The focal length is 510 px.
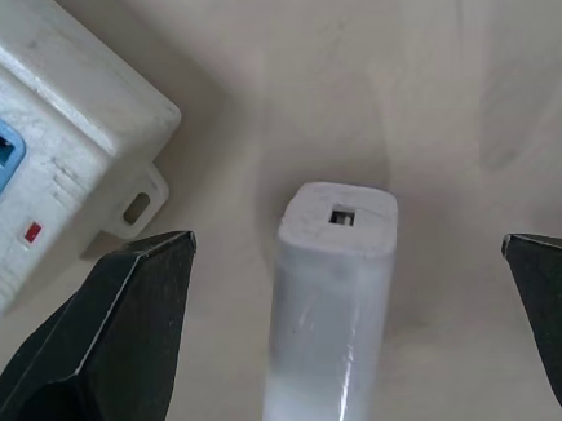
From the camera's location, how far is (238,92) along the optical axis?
11.3cm

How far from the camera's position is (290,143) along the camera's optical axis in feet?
0.38

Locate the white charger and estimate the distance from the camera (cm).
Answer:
[330,317], 9.3 cm

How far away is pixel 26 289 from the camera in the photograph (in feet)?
0.35

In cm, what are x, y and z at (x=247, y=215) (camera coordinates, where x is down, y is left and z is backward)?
(0.1, 0.8, -12.3)

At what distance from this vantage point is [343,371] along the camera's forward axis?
9.6cm

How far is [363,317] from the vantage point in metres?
0.09

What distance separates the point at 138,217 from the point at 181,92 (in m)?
0.03

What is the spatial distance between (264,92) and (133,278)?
5.5 cm

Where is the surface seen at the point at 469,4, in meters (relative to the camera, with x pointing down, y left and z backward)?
(-0.041, -0.037, -0.098)

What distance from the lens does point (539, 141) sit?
0.344 ft

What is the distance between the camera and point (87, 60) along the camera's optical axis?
0.10m

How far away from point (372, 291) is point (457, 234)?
0.108 ft

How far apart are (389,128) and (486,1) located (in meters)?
0.03

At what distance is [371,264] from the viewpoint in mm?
90
